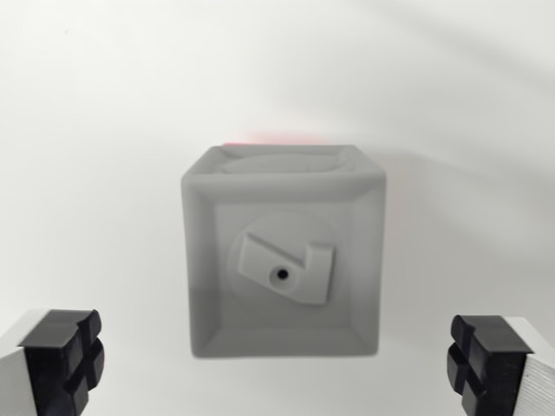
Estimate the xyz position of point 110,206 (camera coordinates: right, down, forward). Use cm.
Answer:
(-8.7, -0.1, 22.2)

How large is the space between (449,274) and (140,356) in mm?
174

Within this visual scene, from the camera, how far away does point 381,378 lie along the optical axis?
9.83 inches

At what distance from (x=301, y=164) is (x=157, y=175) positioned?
0.107 metres

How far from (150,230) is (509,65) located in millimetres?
190

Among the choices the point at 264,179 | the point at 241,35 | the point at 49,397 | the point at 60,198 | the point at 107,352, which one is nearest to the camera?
the point at 49,397

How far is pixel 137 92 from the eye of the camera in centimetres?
20.7

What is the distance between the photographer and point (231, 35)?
20.0 cm

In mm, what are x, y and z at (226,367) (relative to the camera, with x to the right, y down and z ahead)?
(-32, 89, 248)

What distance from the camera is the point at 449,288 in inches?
9.21

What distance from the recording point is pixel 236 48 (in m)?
0.201

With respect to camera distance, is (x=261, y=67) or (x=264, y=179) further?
(x=261, y=67)

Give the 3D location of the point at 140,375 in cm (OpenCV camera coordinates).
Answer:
(-8.1, 9.4, 24.9)

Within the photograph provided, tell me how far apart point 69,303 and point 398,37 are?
0.700 feet

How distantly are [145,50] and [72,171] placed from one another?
0.069m

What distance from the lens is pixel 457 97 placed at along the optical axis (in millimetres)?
207

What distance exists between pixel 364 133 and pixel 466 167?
53 mm

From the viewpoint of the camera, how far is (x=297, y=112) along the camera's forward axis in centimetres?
20.9

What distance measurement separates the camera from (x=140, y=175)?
0.714ft

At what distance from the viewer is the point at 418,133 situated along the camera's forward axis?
21.2 centimetres

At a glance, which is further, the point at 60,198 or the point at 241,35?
the point at 60,198

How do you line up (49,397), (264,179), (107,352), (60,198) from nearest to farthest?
(49,397) → (264,179) → (60,198) → (107,352)

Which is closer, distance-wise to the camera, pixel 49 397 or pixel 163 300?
pixel 49 397
